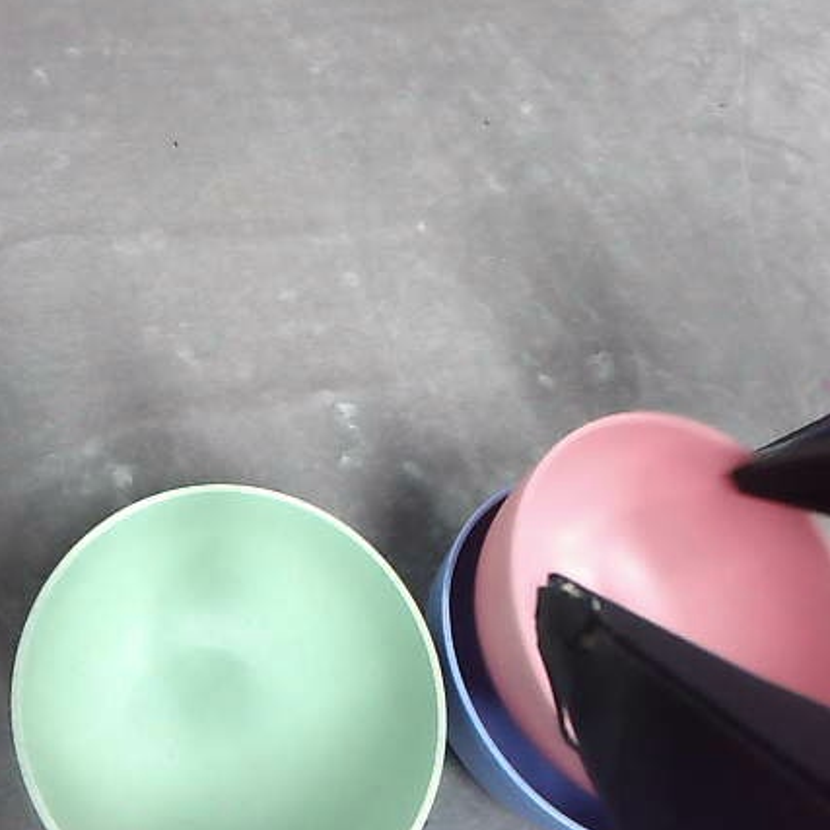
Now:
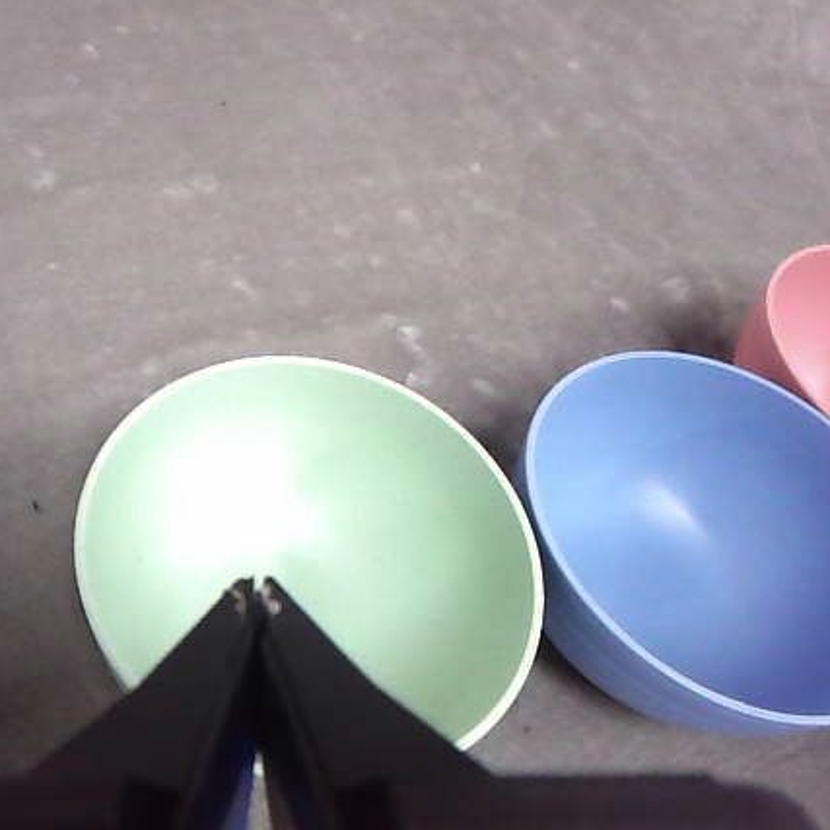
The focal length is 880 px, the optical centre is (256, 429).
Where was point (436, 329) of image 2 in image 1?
[371, 406]
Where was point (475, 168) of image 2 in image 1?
[421, 226]
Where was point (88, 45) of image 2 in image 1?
[38, 70]
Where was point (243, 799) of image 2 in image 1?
on the gripper
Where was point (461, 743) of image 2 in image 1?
out of view
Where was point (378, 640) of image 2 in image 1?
[295, 745]
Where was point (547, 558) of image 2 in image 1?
[452, 692]
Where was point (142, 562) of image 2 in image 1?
[76, 679]
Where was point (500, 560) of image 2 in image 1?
[410, 693]
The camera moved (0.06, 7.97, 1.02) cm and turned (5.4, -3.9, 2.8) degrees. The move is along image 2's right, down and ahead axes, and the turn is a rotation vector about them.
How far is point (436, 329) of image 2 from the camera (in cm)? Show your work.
In image 1: (371, 406)
Lens distortion: small
Without the rotation = (371, 406) rotated by (-5.4, 3.9, -2.8) degrees = (434, 482)
Shift in y = 482 − 329 = 153 px
Pixels from centre = 482 − 429 = 53 px
Depth = (focal length × move down − pixels from centre × move ahead) ÷ shift = (880 × 7.97 − 53 × 1.02) ÷ 153 = (7013.6 − 54.06) ÷ 153 = 6959.54 ÷ 153 = 45.5 cm
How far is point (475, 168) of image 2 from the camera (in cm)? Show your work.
In image 1: (421, 226)
Lens distortion: small
Without the rotation = (421, 226) rotated by (-5.4, 3.9, -2.8) degrees = (472, 300)
Shift in y = 300 − 168 = 132 px
Pixels from centre = 300 − 429 = -129 px
Depth = (focal length × move down − pixels from centre × move ahead) ÷ shift = (880 × 7.97 − (-129) × 1.02) ÷ 132 = (7013.6 − (-131.58)) ÷ 132 = 7145.18 ÷ 132 = 54.1 cm
